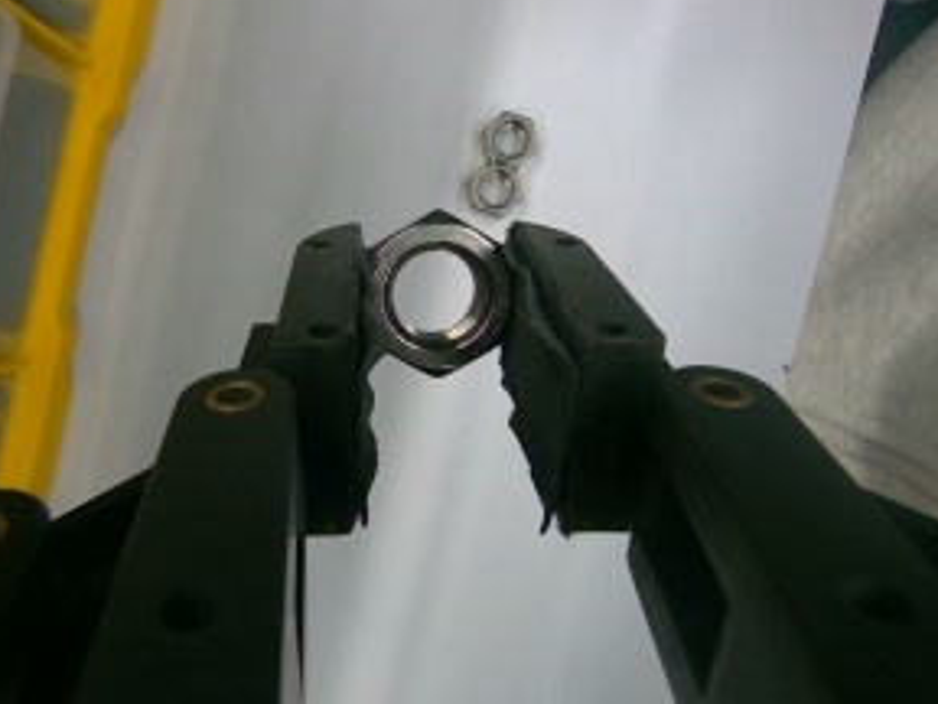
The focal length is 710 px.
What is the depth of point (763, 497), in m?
0.061
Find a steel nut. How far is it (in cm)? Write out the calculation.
Location: (438, 353)
Edges: (438, 213), (438, 376)
Apparent size = 376 - 213 = 163 px
Real size: about 2.7 cm
Distance from the camera = focal length * real size / apparent size = 710 * 2.7 / 163 = 11.8 cm
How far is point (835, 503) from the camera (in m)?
0.060
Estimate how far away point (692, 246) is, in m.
0.299
